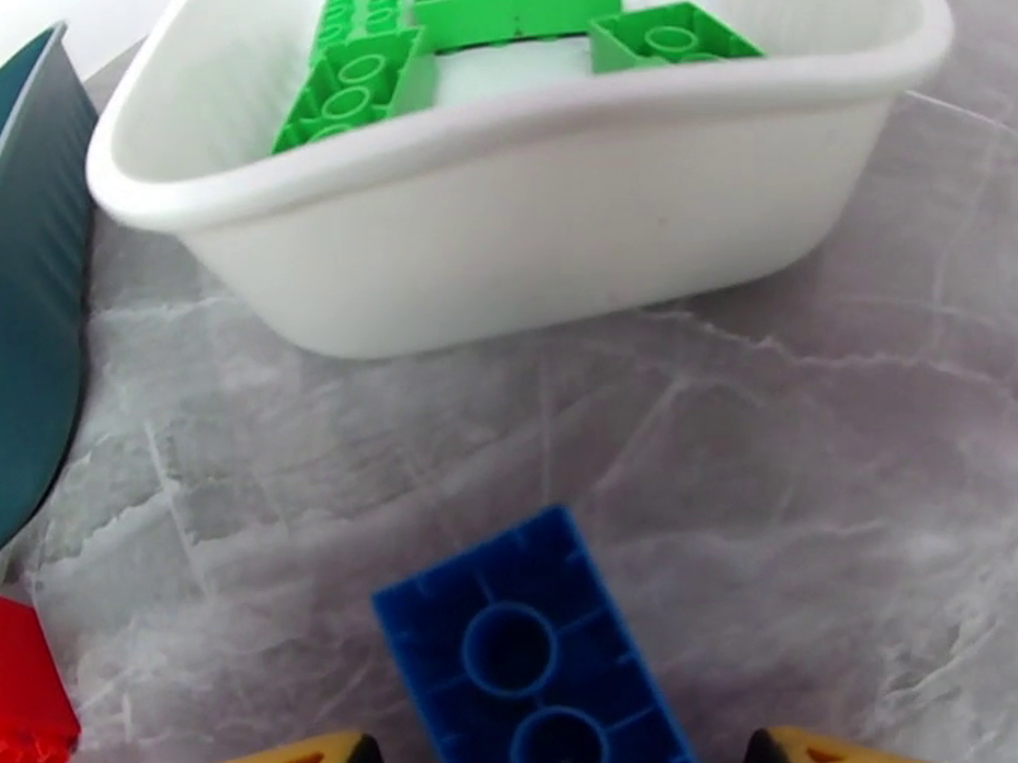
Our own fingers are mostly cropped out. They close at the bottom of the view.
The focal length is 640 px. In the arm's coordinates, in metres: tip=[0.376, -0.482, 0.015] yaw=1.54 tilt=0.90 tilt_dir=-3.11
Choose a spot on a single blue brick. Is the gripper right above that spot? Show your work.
Single blue brick: pixel (555, 715)
Going straight down, the gripper lands at: (582, 758)
Offset right in the image ≈ -0.002 m
Offset up in the image ≈ 0.007 m
Image right, in the arm's axes = (cos(yaw), sin(yaw)) = (cos(1.54), sin(1.54)) = (0.031, 1.000)
Image up, in the arm's axes = (-sin(yaw), cos(yaw)) = (-1.000, 0.031)
Move = offset right · image right + offset up · image up = -0.002 · (0.031, 1.000) + 0.007 · (-1.000, 0.031) = (-0.007, -0.002) m
Goal = tip + move = (0.376, -0.482) + (-0.007, -0.002) = (0.369, -0.484) m
Distance to move = √((-0.007)² + (-0.002)²) = 0.007 m
Lined up (within 0.02 m)? 0.007 < 0.02, so yes
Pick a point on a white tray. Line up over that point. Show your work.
White tray: pixel (555, 225)
Going straight down, the gripper lands at: (582, 758)
Offset right in the image ≈ -0.001 m
Offset up in the image ≈ 0.072 m
Image right, in the arm's axes = (cos(yaw), sin(yaw)) = (cos(1.54), sin(1.54)) = (0.031, 1.000)
Image up, in the arm's axes = (-sin(yaw), cos(yaw)) = (-1.000, 0.031)
Move = offset right · image right + offset up · image up = -0.001 · (0.031, 1.000) + 0.072 · (-1.000, 0.031) = (-0.072, 0.001) m
Goal = tip + move = (0.376, -0.482) + (-0.072, 0.001) = (0.304, -0.481) m
Distance to move = √((-0.072)² + 0.001²) = 0.072 m
Lined up to begin with (within 0.02 m)? 0.072 ≥ 0.02, so no
